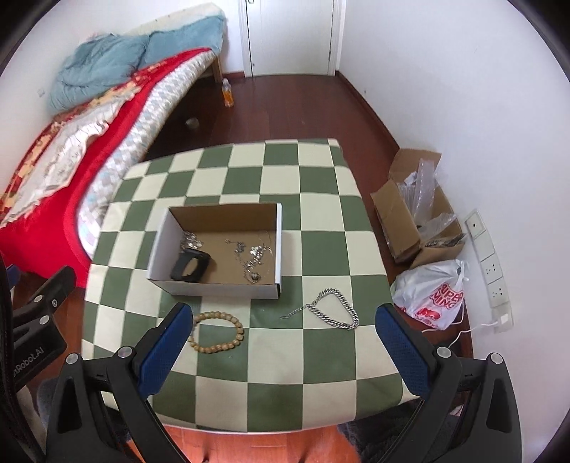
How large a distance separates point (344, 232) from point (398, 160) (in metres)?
0.574

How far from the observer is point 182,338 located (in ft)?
0.297

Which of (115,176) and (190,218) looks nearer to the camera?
(190,218)

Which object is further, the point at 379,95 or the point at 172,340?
the point at 379,95

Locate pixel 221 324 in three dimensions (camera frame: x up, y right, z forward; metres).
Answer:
(-0.118, -0.089, 0.294)

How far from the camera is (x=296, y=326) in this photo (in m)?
0.293

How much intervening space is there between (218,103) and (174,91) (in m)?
0.798

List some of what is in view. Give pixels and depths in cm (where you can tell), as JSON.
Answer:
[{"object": "red cover", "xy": [113, 141], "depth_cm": 49.5}, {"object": "black watch band", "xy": [189, 269]}, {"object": "wooden bead bracelet", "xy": [217, 331]}, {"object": "green-and-cream checked table", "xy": [321, 232], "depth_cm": 36.6}, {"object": "white bag", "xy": [431, 296], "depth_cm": 58.4}, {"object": "open cardboard box", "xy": [157, 256], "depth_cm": 27.5}]

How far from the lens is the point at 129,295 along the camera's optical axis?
309 mm

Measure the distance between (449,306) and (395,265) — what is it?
296 millimetres

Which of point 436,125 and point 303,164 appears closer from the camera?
point 303,164

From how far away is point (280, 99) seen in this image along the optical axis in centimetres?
145.1

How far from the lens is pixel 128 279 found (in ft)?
1.059

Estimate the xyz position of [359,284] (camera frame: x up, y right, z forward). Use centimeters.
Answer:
(-6.4, 11.8, 32.1)

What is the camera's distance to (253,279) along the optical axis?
0.322m

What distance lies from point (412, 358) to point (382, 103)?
5.082 feet

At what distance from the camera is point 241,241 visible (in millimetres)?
357

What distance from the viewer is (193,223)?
345 millimetres
